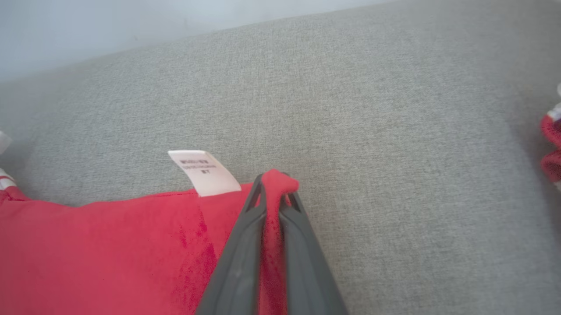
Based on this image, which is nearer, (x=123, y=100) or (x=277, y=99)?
(x=277, y=99)

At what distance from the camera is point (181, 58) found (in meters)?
0.215

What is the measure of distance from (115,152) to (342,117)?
0.176 meters

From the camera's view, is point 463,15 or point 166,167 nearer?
point 166,167

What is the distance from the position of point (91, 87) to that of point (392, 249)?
0.297 metres

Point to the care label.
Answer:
(204,173)

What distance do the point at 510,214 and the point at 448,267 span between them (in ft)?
0.168

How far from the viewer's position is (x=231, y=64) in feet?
0.656

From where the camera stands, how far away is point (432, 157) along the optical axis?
0.451 ft

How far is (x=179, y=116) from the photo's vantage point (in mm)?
177

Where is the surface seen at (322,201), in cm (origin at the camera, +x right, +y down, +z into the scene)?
(2.6, 1.7, 13.3)

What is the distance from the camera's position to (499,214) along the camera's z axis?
0.394 ft

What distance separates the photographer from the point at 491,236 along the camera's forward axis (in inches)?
4.58

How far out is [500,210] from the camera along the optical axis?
12.1 centimetres

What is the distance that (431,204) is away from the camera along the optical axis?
0.126m

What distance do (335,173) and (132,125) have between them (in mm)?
169

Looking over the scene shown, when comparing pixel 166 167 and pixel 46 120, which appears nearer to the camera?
pixel 166 167

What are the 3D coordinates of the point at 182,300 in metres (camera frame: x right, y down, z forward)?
(-0.055, 0.070, 0.118)
